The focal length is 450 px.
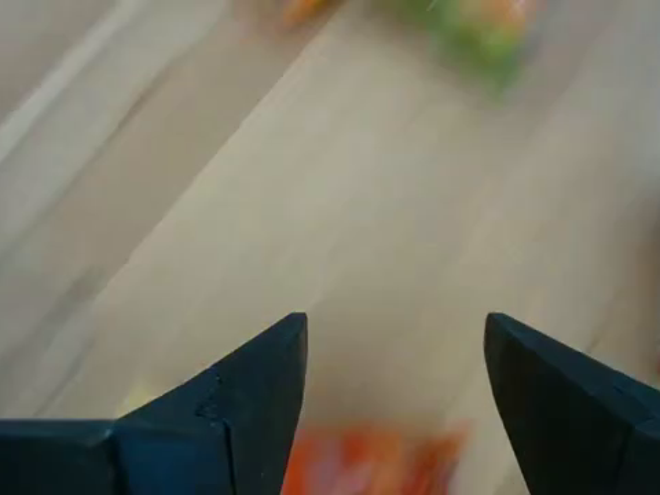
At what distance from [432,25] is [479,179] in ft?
0.315

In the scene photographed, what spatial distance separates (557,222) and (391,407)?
0.480ft

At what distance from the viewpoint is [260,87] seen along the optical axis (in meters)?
0.248

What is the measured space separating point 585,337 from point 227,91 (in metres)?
0.249

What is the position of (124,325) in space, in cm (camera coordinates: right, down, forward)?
(-10.4, 3.9, 23.0)

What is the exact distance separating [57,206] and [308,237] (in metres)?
0.129

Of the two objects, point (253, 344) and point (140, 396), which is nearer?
point (253, 344)

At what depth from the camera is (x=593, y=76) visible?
269 millimetres

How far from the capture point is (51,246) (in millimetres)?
230

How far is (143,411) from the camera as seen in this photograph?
2.47 inches

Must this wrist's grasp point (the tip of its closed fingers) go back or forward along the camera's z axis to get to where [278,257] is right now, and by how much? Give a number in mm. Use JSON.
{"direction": "forward", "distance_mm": 132}

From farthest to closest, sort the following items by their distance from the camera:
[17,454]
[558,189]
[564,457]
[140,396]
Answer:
[558,189] > [140,396] > [564,457] > [17,454]

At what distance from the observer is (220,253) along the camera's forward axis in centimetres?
23.8

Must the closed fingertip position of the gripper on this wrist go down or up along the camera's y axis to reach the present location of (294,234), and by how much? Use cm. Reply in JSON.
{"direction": "up", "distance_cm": 2.7}

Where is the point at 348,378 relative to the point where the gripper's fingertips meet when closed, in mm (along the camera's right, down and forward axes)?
(-6, 50, 130)

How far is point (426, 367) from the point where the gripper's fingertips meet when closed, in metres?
0.148

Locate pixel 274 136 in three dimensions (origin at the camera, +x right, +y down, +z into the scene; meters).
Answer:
(-0.030, -0.061, 0.247)

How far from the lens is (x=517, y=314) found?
0.826 ft

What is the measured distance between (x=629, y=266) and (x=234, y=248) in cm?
23.5

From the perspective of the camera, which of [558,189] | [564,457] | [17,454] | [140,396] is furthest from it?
[558,189]

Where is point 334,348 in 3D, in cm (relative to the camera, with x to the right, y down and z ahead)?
(0.3, 5.4, 23.9)

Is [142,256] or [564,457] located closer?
[564,457]

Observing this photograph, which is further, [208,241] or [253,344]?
[208,241]

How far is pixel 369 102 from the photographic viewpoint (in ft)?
0.832

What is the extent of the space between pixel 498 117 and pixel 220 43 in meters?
0.165

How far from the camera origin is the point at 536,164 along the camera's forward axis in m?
0.261

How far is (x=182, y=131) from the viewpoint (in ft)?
0.794
